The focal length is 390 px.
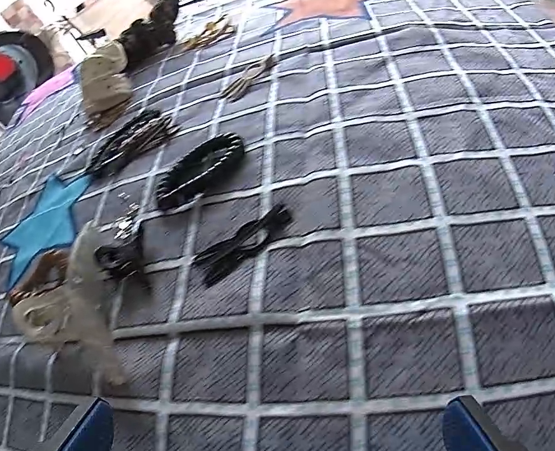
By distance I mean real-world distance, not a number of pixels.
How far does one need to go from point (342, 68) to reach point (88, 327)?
0.23 m

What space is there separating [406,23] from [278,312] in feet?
0.86

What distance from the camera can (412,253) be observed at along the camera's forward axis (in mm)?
162

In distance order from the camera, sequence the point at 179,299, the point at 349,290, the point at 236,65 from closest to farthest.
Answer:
1. the point at 349,290
2. the point at 179,299
3. the point at 236,65

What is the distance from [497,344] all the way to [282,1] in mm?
419

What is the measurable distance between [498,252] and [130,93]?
36.1 cm

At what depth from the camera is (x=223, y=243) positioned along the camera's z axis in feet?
0.66

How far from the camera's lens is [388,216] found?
0.585 ft

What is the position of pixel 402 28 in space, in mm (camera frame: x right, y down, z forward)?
(99, -165, 281)

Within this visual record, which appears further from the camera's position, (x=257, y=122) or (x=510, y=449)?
(x=257, y=122)

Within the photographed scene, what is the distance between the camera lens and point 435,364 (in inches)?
5.14

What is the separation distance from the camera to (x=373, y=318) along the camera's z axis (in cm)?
15.0

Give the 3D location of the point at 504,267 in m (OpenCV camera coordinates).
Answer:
(0.095, 0.014, 0.144)

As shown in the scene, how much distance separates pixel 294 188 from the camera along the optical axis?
0.21m

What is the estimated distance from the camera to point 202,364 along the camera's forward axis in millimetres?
164

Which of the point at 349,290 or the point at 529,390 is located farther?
the point at 349,290

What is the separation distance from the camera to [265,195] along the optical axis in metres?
0.21

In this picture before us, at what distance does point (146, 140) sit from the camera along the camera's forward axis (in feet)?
0.96

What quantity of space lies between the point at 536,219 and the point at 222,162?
6.75 inches

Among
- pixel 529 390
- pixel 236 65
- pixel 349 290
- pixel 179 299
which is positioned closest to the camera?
pixel 529 390

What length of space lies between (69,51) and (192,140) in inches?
78.71

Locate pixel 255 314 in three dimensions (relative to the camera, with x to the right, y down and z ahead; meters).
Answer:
(-0.010, 0.039, 0.168)
